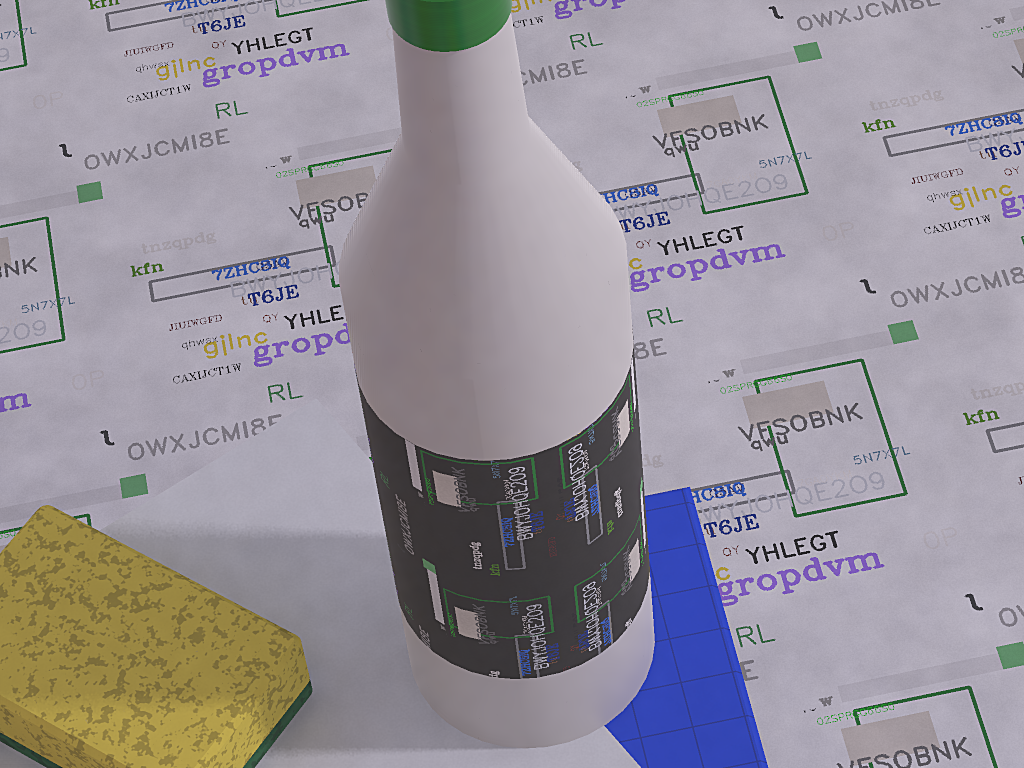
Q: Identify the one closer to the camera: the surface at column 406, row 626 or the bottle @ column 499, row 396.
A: The bottle @ column 499, row 396.
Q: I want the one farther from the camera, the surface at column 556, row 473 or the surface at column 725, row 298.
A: The surface at column 725, row 298.
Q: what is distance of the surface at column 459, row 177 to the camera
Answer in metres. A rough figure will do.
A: Around 0.80 m.
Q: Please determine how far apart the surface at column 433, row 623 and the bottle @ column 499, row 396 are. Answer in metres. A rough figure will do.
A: Around 0.12 m.
